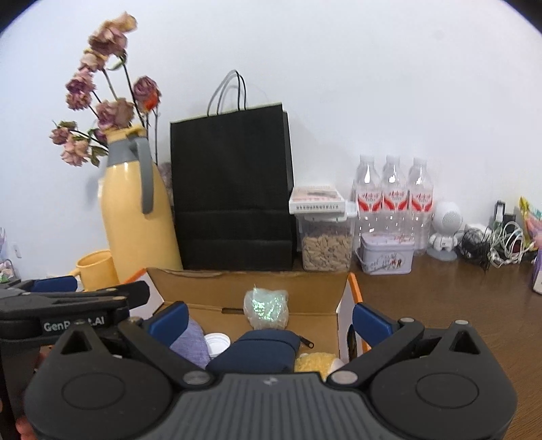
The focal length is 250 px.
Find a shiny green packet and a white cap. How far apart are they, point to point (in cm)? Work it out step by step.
Shiny green packet: pixel (268, 308), depth ≈ 30.4 cm
White cap: pixel (217, 342), depth ≈ 29.2 cm
Difference across the image ≈ 7.6 cm
Depth difference = 30.4 - 29.2 = 1.2 cm
Distance = √(difference across the image² + depth difference²) = √(7.6² + 1.2²) = 7.7 cm
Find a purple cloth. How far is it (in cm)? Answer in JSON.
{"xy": [191, 342], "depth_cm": 28.2}
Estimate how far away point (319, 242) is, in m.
0.474
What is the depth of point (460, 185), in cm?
49.1
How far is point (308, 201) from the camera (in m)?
0.425
